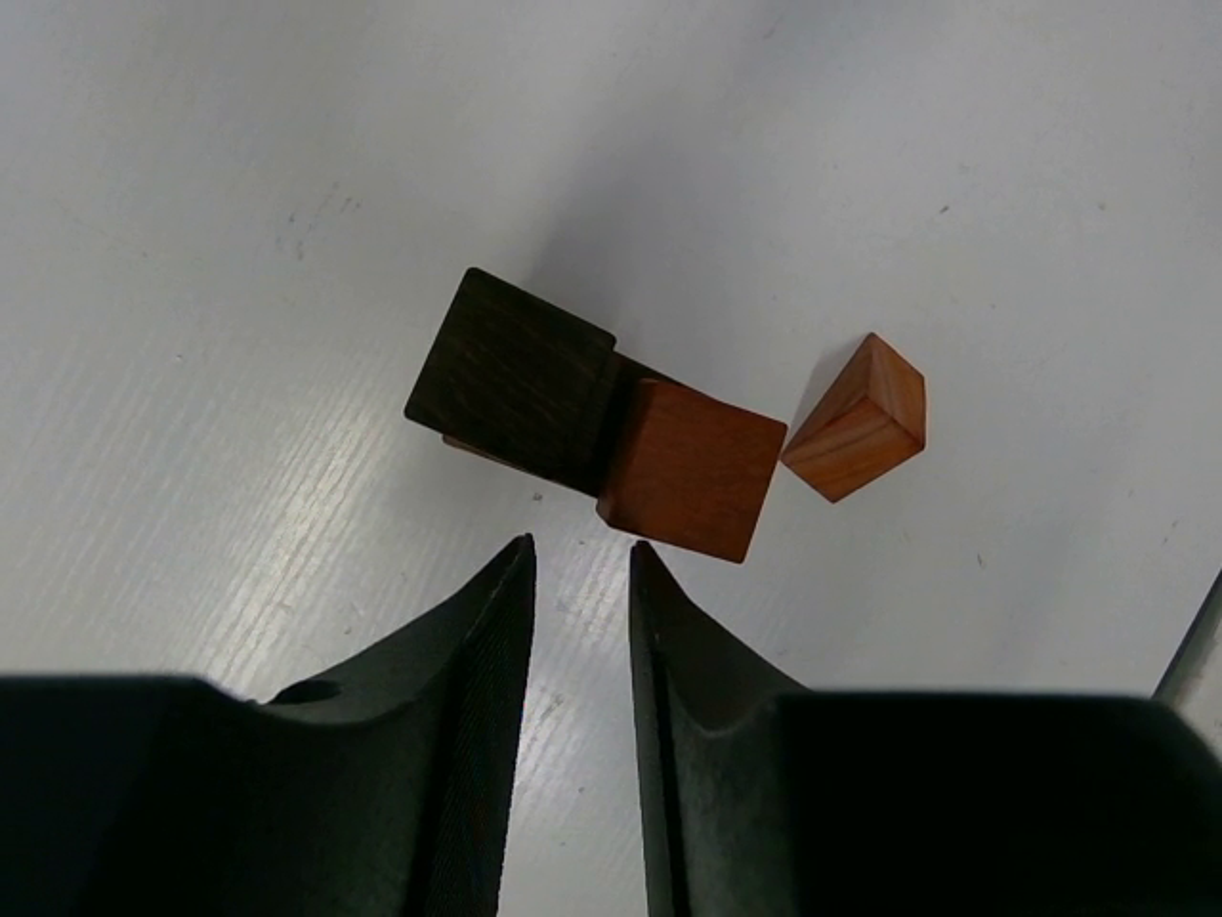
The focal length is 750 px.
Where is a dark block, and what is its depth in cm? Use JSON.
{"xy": [516, 383], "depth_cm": 13.6}
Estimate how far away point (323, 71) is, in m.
0.23
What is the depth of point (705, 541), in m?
0.15
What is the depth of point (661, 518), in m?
0.14
